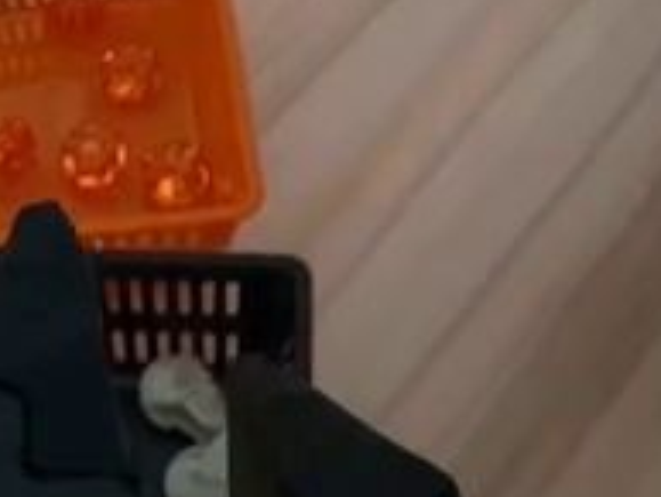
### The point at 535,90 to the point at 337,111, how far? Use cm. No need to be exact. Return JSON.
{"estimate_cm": 7}

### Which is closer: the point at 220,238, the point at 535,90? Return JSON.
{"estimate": "point at 220,238"}

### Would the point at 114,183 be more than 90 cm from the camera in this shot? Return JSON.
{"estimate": false}

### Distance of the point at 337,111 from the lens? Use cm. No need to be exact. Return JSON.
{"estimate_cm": 41}

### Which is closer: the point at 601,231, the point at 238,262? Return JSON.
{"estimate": "point at 238,262"}

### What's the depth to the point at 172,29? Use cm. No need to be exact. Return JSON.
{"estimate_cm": 42}

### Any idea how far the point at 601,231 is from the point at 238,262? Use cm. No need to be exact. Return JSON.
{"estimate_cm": 14}

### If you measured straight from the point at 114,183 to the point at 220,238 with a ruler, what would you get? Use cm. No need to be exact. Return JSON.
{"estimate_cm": 7}

